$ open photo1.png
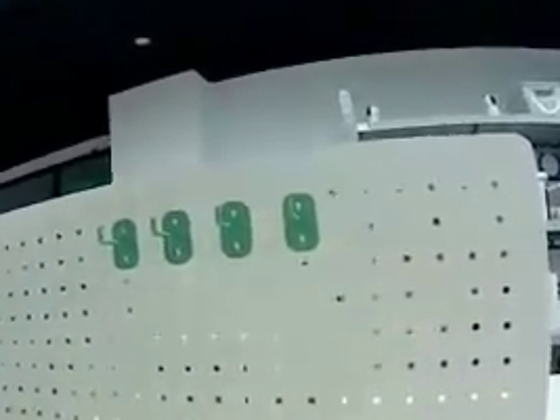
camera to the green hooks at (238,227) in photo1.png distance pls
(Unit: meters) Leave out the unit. 0.351
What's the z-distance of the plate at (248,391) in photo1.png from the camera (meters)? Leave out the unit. 0.329
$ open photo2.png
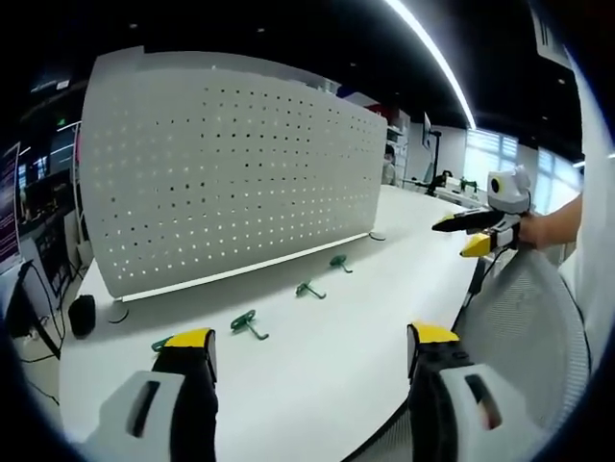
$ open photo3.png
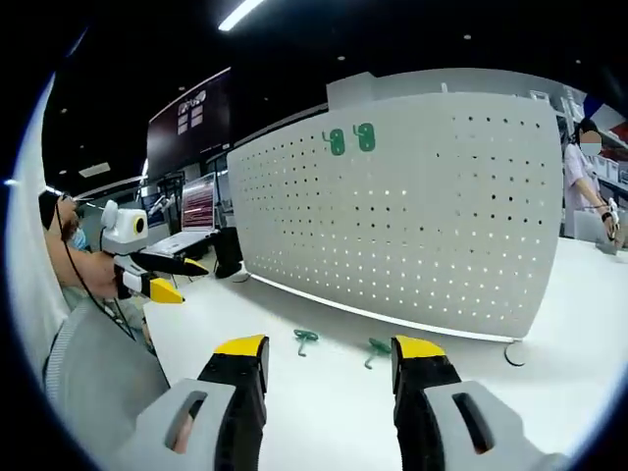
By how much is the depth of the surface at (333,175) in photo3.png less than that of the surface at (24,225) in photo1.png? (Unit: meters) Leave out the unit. 0.071
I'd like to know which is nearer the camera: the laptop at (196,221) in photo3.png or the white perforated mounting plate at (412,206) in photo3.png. white perforated mounting plate
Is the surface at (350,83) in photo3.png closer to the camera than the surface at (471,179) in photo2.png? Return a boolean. true
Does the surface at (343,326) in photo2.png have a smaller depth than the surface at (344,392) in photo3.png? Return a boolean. false
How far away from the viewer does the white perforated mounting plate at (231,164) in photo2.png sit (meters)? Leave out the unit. 0.300
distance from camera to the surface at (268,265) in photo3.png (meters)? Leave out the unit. 0.521
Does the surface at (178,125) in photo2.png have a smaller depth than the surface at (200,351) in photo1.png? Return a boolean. true
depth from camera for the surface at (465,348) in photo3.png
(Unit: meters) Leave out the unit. 0.241
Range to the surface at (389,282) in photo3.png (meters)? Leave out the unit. 0.330
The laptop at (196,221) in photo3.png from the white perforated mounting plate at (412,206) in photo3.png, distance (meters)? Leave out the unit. 0.890
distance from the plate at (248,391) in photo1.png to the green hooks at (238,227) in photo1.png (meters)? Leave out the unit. 0.130
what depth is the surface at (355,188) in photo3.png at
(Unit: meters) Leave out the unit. 0.316
